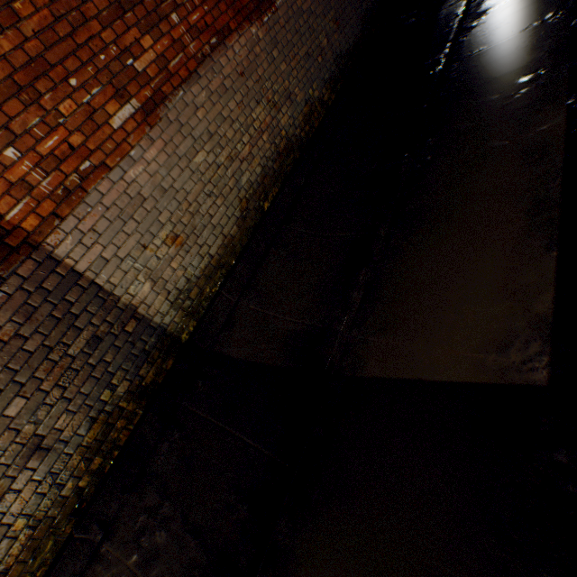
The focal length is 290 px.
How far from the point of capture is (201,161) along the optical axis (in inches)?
130

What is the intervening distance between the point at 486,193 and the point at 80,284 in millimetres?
3907

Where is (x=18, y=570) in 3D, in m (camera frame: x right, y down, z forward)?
(-2.14, 2.24, 2.29)

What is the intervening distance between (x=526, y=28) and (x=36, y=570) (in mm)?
8276

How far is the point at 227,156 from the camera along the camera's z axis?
3.56m

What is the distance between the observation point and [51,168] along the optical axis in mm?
2355

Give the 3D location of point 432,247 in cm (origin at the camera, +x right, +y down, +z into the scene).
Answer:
(143, -41, 287)

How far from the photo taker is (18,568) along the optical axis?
2.29m

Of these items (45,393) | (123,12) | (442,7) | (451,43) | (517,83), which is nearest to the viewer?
(45,393)

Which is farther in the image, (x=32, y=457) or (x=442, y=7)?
(x=442, y=7)

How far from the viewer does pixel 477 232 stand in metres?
2.67

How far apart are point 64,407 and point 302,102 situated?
193 inches

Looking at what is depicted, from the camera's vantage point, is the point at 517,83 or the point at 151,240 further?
the point at 517,83

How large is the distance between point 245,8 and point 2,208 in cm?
369

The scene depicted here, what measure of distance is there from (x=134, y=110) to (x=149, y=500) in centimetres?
367

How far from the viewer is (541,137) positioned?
112 inches

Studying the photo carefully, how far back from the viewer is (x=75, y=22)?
239 cm

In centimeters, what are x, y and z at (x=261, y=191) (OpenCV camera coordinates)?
(-38, -133, 395)

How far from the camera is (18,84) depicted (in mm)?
2172

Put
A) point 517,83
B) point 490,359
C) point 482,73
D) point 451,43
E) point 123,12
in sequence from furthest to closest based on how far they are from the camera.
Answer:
point 451,43 → point 482,73 → point 517,83 → point 123,12 → point 490,359

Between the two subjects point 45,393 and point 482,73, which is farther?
point 482,73

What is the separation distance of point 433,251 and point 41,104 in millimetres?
3596

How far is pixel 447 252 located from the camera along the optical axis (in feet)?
8.96
